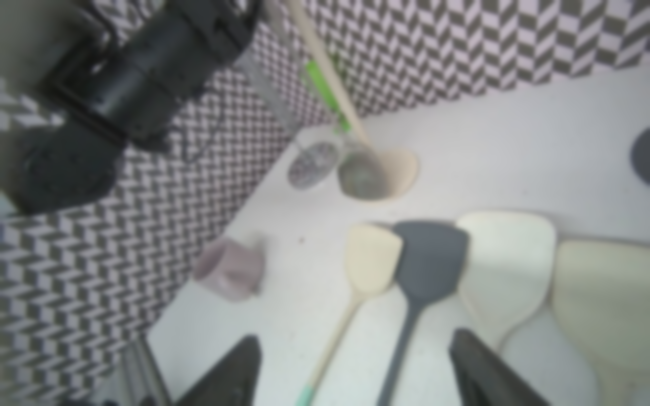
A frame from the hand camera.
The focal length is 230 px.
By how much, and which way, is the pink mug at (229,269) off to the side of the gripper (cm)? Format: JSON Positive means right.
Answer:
{"right_cm": -19.8}
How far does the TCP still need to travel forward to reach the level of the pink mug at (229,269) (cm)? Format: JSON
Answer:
{"result_cm": 25.3}
